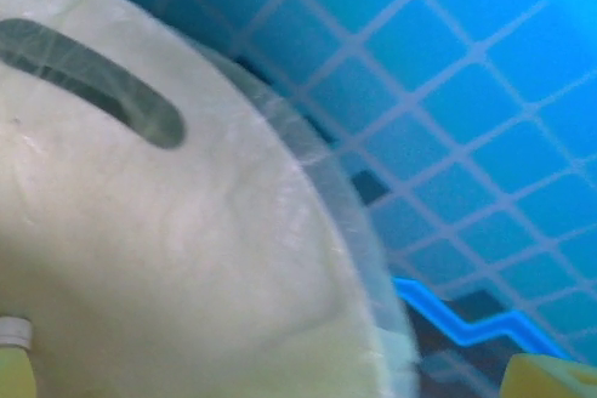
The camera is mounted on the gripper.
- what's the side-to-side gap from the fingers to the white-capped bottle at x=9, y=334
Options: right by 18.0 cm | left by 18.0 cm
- left by 18.0 cm
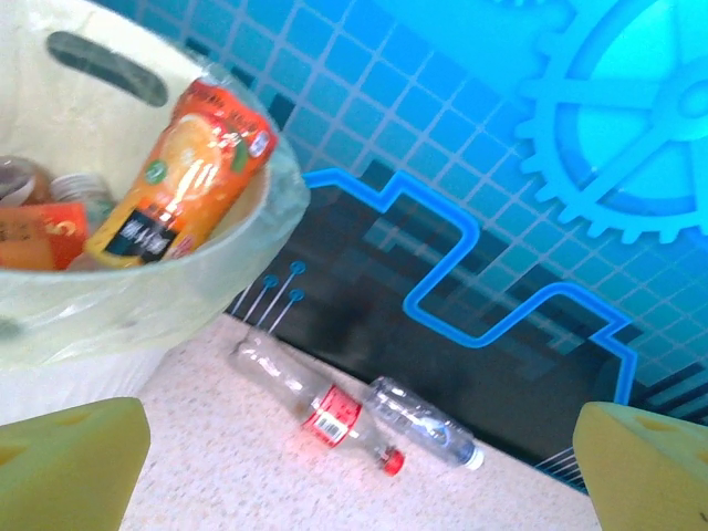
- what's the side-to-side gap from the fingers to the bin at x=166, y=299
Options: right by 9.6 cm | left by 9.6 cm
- left by 9.6 cm
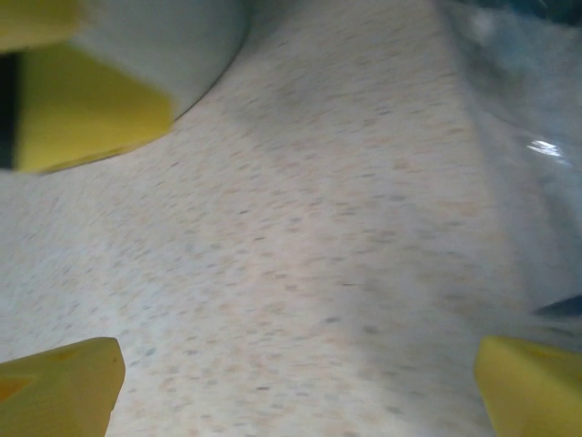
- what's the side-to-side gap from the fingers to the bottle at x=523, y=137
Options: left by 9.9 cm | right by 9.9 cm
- right by 9.9 cm
